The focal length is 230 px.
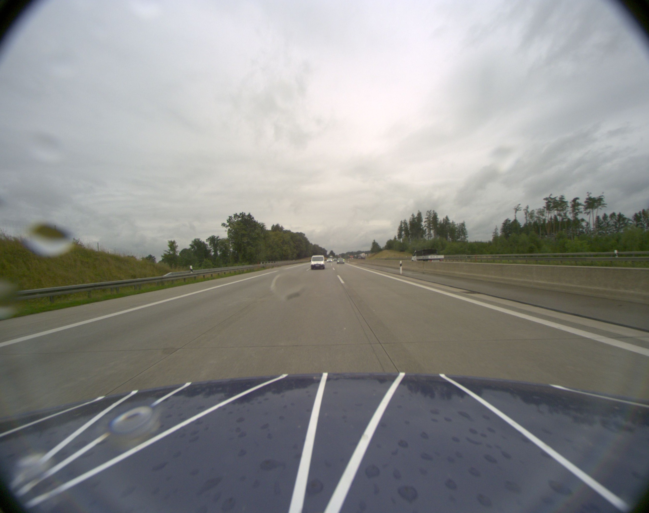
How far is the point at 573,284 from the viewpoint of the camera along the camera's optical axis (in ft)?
24.6

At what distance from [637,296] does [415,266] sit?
15.1 m

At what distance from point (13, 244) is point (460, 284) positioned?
24677mm

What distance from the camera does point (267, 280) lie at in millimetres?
17541

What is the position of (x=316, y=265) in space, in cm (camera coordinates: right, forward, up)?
(-118, 2997, -87)

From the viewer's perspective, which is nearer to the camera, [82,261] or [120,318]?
[120,318]

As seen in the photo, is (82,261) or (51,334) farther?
(82,261)

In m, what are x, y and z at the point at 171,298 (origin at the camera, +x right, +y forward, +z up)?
(-7.11, 10.50, -1.80)

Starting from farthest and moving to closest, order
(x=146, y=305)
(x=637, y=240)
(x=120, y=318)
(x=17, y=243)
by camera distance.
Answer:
(x=637, y=240), (x=17, y=243), (x=146, y=305), (x=120, y=318)

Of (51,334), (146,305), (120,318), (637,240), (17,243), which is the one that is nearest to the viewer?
(51,334)

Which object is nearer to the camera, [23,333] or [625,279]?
[23,333]

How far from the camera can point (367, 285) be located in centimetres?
1281

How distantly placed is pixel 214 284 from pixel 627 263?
31.4 m

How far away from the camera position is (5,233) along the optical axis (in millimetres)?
13119

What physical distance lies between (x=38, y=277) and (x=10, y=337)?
30.9 ft

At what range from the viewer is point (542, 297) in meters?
8.26

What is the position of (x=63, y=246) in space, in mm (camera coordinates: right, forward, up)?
(-17673, 15383, 857)

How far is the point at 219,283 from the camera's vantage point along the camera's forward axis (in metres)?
16.5

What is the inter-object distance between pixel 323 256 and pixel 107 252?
21882 millimetres

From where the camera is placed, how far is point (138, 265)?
734 inches

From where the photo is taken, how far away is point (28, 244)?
1352cm

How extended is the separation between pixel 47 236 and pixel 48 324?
1411 cm

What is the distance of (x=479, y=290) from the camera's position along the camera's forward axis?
382 inches
